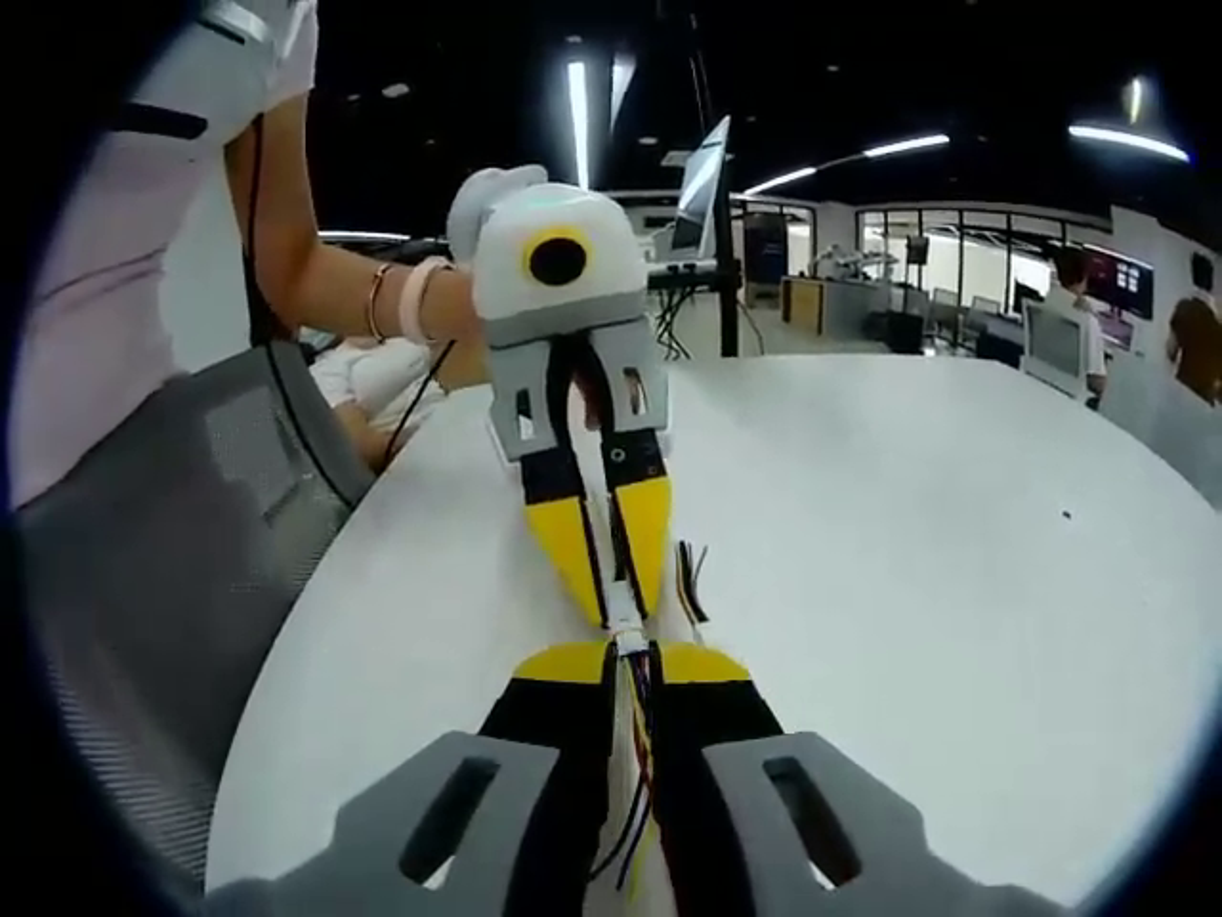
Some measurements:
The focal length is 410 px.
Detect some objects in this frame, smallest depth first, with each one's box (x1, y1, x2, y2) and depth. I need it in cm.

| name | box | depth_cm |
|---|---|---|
| pink wristband | [399, 256, 453, 346] | 23.3 |
| computer monitor | [670, 117, 729, 260] | 55.9 |
| office chair | [930, 288, 966, 348] | 355.4 |

